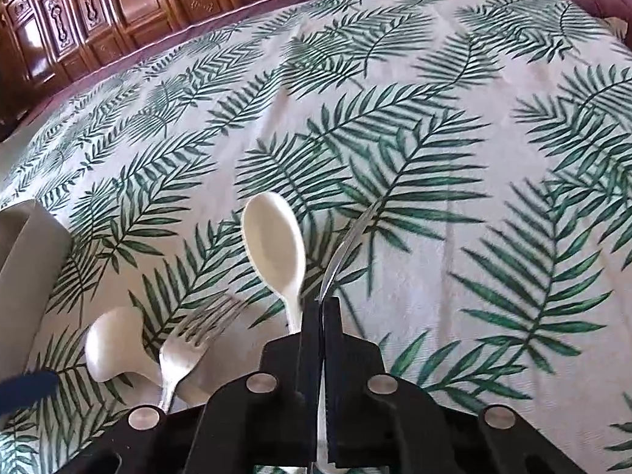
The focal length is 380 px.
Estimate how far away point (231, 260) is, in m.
0.221
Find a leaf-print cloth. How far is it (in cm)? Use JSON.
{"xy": [564, 255], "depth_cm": 15.7}
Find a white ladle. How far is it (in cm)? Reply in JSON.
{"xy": [114, 340], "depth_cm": 17.9}
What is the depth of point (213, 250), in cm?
23.1
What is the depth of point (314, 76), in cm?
33.9
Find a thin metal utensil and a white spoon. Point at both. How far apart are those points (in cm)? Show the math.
Thin metal utensil: at (364, 219), depth ≈ 21.1 cm
White spoon: at (269, 227), depth ≈ 20.9 cm
Gap in the image plane ≈ 5.3 cm
Depth gap = 21.1 - 20.9 = 0.2 cm
Total distance = sqrt(gap in the image plane^2 + depth gap^2) = sqrt(5.3^2 + 0.2^2) = 5.3 cm
